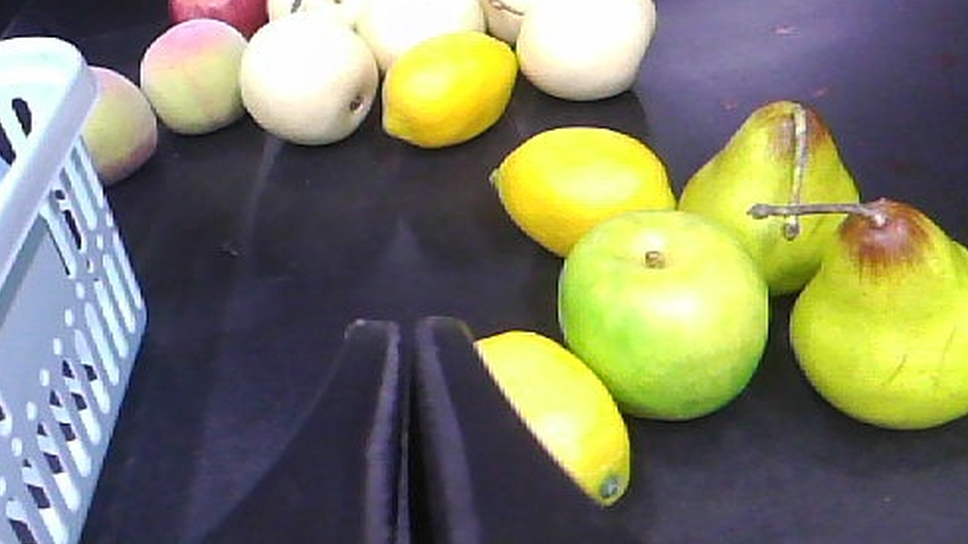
> Find the true width of the green apple. Round it. Answer in a sentence.
I'd estimate 3 in.
> How far away does the lemon sit from the point where this was shot? Round it. Answer in a sentence.
I'd say 14 in.
